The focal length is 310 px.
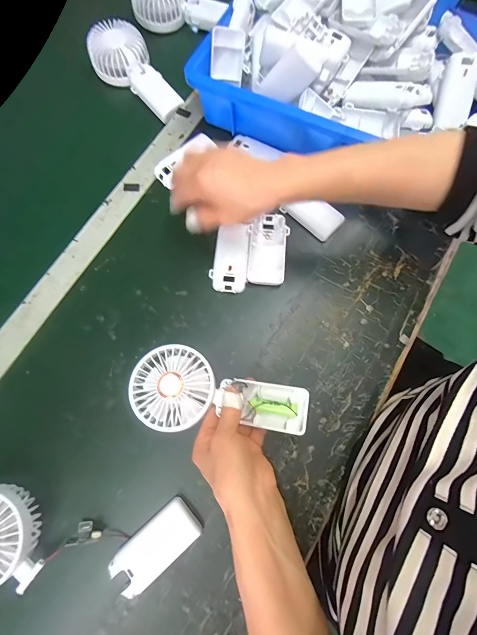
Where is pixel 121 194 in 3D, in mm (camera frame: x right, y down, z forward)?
(-161, -170, 434)

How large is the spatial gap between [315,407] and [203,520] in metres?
0.169

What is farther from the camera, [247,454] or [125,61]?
[125,61]

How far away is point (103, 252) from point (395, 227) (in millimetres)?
386

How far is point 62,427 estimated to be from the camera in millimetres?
362

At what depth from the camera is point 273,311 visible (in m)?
0.385

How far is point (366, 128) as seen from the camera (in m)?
0.419

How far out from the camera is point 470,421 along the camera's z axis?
215 mm

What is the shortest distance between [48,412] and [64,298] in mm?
138

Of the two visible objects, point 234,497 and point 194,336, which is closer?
point 234,497

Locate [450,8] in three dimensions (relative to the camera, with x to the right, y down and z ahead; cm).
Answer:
(28.9, -42.2, 42.8)

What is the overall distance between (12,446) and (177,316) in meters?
0.236

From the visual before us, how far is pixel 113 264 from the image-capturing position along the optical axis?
15.97 inches

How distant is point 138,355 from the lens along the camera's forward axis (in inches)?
14.80

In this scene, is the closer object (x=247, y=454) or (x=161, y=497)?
(x=247, y=454)

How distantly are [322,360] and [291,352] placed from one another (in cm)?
3.7

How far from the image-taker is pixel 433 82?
1.421 feet

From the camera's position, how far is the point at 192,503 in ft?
1.101

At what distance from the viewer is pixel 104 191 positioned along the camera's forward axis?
62.5 cm

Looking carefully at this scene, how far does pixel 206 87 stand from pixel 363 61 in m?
0.219

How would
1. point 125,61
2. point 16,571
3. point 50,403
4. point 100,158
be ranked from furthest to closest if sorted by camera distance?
point 100,158, point 125,61, point 50,403, point 16,571

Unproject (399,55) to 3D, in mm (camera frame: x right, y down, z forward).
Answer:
(224, -365, 438)

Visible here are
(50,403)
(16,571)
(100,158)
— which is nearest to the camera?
(16,571)
